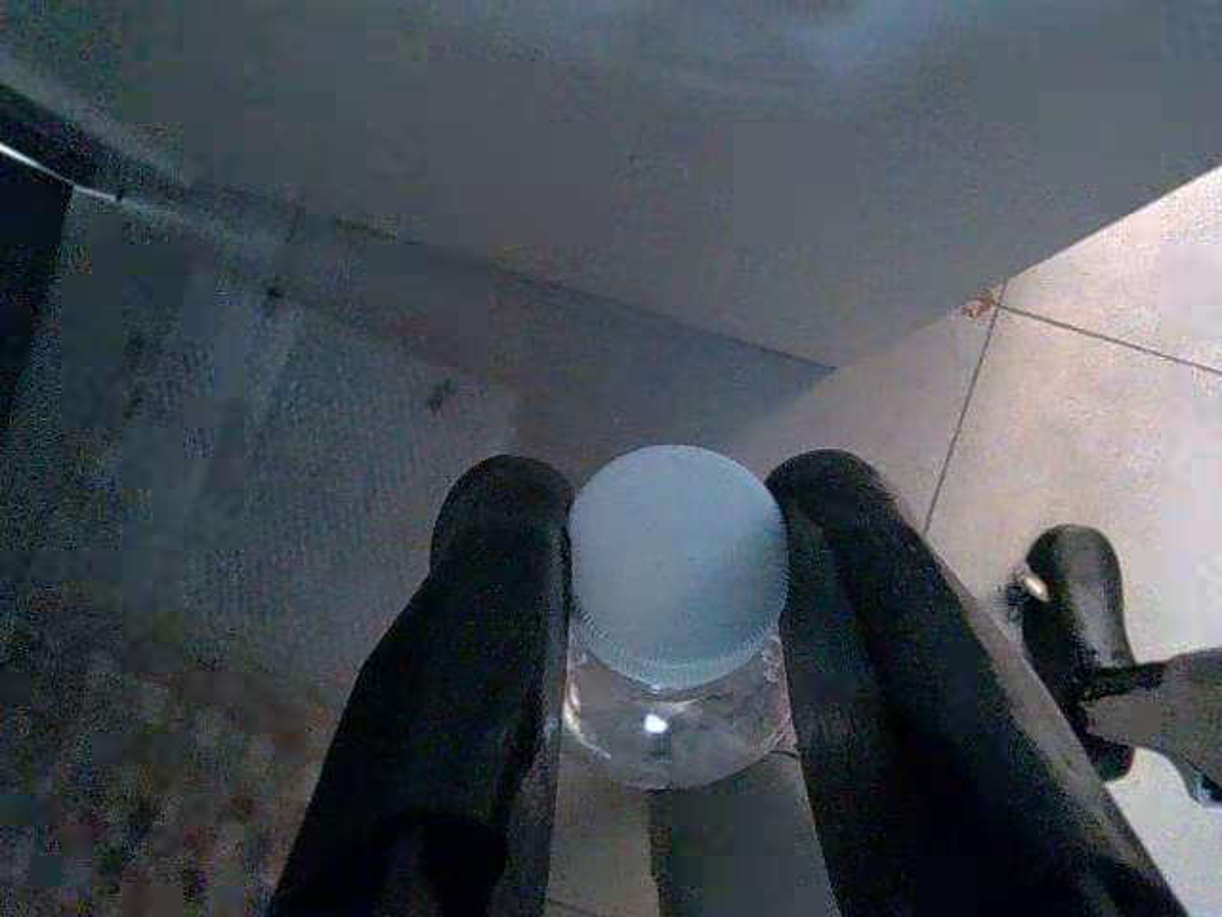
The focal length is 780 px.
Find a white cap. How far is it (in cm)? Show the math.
Location: (680, 562)
Edge pixels: (672, 445), (687, 687)
Size in pixels = √((687 - 672)² + (687 - 445)²) = 242 px
Actual size ≈ 2.8 cm
Depth = focal length · actual size / size in pixels = 780 · 2.8 / 242 = 9.0 cm
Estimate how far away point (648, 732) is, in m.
0.11
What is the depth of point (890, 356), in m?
0.63
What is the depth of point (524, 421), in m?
0.64
